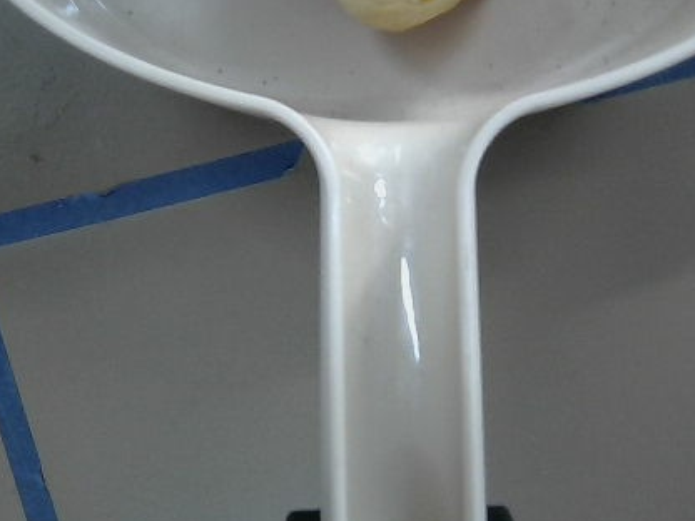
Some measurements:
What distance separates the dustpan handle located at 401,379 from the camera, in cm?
14.0
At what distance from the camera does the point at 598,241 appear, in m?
0.237
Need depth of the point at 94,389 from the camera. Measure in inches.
9.7
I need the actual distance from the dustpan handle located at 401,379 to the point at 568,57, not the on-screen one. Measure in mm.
111
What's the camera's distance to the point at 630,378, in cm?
24.2
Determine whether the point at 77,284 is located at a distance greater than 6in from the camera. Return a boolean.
True
